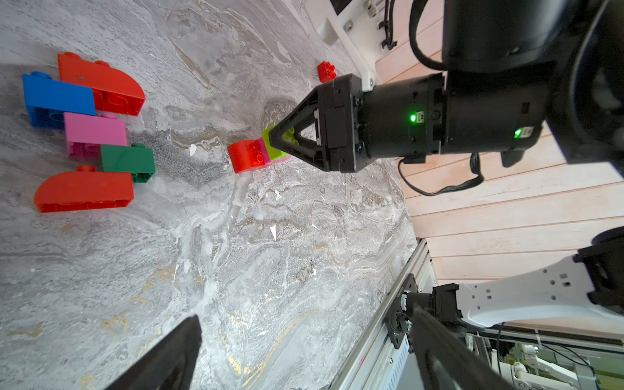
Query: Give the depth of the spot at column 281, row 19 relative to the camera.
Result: 38.9 centimetres.
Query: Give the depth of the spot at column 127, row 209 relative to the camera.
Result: 18.3 centimetres.
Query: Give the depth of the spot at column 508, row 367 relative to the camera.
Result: 99.7 centimetres.
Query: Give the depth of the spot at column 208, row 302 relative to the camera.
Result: 21.3 centimetres.
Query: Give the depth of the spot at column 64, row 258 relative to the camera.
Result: 15.2 centimetres.
